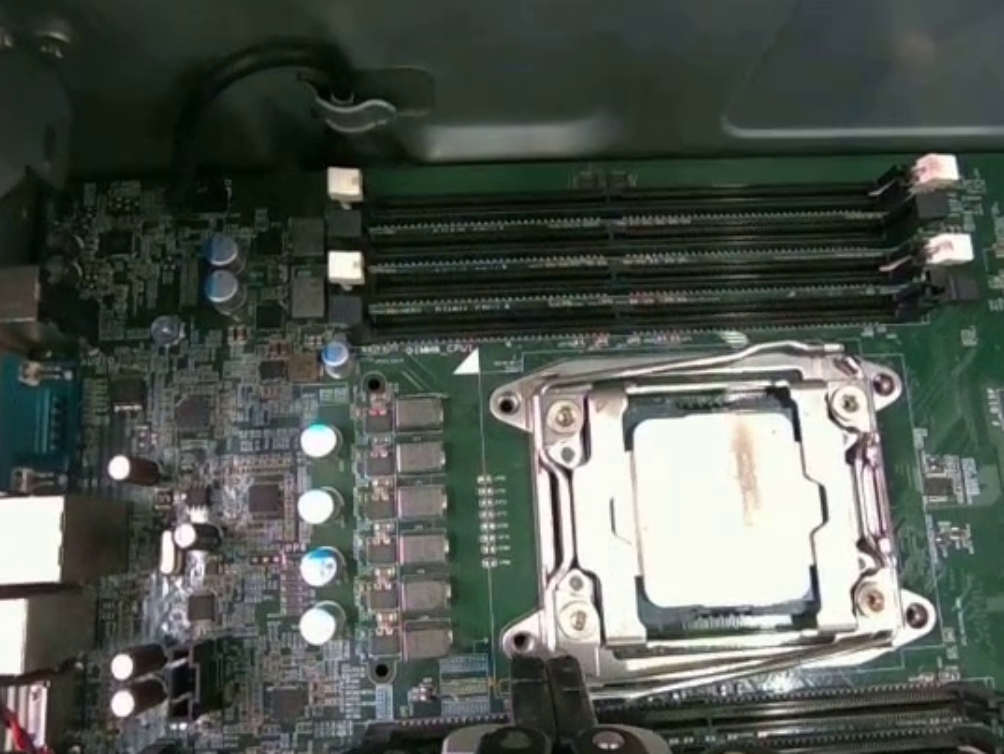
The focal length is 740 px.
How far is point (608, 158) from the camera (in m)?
0.195
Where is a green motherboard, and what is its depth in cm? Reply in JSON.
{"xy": [991, 435], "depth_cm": 18.4}
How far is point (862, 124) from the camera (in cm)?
18.7
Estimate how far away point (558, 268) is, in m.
0.185
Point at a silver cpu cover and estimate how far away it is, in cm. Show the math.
Location: (717, 537)
Endpoints: (541, 533), (887, 504)
Apparent span = √((887 − 541)² + (533 − 504)²) = 347 px
True span ≈ 8.2 cm
Depth = focal length × true span ÷ apparent span = 740 × 8.2 ÷ 347 = 17.5 cm
